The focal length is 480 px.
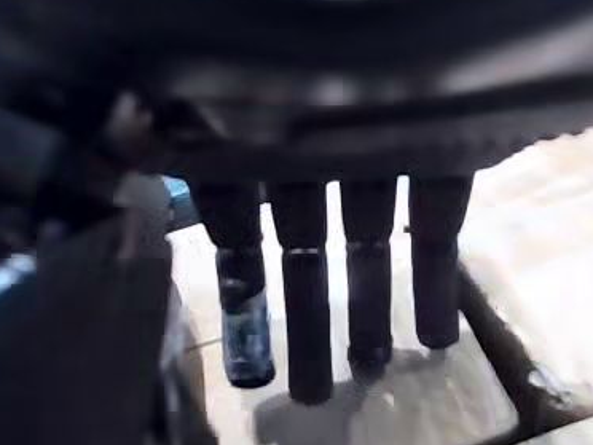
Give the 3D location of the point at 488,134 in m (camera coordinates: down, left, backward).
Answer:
(-0.011, -0.026, -0.068)

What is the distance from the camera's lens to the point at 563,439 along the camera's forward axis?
0.476 feet

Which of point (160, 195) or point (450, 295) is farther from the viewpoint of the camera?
point (450, 295)

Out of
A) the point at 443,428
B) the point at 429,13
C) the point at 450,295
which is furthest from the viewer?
the point at 443,428

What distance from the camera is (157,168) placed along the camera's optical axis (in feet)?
0.219

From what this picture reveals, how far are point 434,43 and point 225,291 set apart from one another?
0.249ft

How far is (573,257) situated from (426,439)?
0.101 m

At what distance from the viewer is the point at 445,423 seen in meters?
0.164

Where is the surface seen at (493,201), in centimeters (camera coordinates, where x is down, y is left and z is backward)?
(-0.9, -10.2, -25.4)

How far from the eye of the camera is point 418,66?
56mm

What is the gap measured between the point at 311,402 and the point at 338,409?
0.023 meters

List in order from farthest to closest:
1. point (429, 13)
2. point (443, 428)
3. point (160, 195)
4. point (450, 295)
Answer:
point (443, 428)
point (450, 295)
point (160, 195)
point (429, 13)

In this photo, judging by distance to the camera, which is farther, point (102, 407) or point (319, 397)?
point (319, 397)

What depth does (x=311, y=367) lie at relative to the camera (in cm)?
15.2

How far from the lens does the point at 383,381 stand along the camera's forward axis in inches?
7.20

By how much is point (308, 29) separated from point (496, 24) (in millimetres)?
20

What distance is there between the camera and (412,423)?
0.545ft

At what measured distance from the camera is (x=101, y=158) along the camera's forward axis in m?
0.061

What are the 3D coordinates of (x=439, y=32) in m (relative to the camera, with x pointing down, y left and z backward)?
(-0.019, -0.015, -0.054)

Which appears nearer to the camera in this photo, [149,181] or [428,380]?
[149,181]

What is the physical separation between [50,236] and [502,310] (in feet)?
0.594

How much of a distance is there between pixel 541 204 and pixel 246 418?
0.171 metres

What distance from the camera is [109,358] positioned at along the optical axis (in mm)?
64
